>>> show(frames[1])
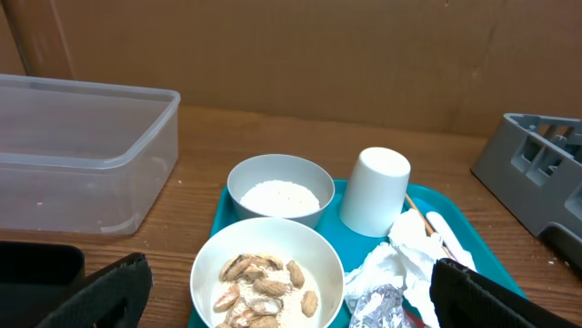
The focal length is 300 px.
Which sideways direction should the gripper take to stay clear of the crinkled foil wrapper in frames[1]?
Left
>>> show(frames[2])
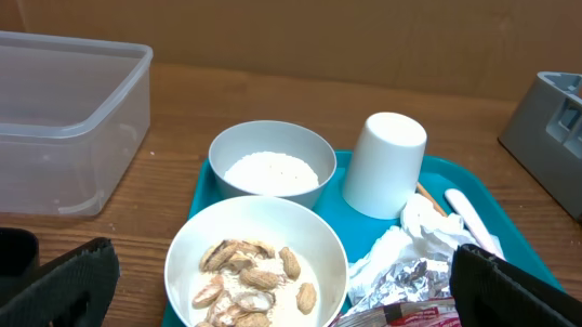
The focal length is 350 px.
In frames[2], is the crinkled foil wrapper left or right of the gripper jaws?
Right
